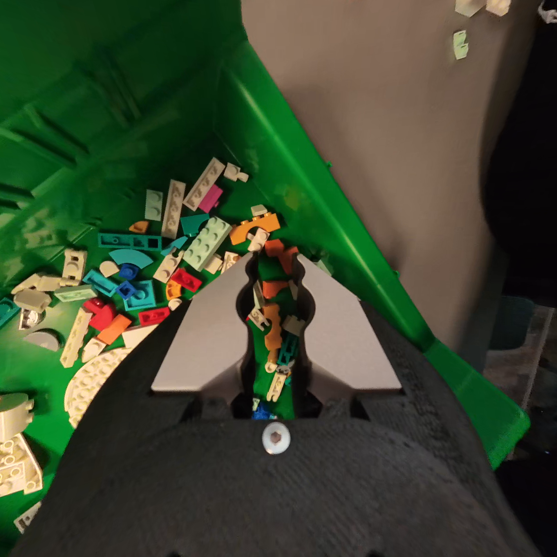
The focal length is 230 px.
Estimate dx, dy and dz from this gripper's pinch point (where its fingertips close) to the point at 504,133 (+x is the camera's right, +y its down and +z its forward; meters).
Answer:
(0.202, -0.115, 0.057)

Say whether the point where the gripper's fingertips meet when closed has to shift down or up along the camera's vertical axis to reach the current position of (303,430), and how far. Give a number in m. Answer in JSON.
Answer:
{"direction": "down", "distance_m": 0.049}

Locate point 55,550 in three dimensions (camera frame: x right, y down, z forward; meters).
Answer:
(-0.036, 0.043, 0.037)

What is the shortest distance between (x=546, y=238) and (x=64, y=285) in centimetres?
35.7

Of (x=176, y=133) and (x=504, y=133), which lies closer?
(x=176, y=133)

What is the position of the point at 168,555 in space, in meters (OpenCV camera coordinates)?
(-0.017, 0.043, 0.036)

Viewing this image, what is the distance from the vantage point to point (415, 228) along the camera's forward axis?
0.199m

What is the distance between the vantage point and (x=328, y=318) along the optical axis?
8.6 cm

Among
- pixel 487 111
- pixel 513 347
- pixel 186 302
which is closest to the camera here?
pixel 186 302

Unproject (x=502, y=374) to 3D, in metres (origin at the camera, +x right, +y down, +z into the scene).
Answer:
(1.488, 0.641, 1.554)

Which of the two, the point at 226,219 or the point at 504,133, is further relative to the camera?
the point at 504,133

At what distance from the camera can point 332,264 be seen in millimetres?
154

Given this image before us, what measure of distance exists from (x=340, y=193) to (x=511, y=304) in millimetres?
445

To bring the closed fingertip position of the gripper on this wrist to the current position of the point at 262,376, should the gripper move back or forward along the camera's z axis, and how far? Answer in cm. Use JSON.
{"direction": "forward", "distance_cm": 2.1}

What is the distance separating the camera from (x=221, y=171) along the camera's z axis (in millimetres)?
136

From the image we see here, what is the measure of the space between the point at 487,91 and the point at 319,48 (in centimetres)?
15.7

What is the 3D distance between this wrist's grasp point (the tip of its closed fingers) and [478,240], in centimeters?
20.6

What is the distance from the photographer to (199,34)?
0.075 m

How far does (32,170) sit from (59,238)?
0.052 m

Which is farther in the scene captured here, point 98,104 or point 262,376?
point 262,376

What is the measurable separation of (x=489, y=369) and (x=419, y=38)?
1987mm

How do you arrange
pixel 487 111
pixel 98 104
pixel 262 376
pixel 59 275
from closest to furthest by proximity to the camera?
pixel 98 104
pixel 59 275
pixel 262 376
pixel 487 111

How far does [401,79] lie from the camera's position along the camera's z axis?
0.170 meters

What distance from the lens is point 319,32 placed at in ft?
0.482

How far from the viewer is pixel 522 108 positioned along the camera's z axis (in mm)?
203

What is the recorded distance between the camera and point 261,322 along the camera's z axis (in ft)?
0.546

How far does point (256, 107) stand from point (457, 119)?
19.2 centimetres
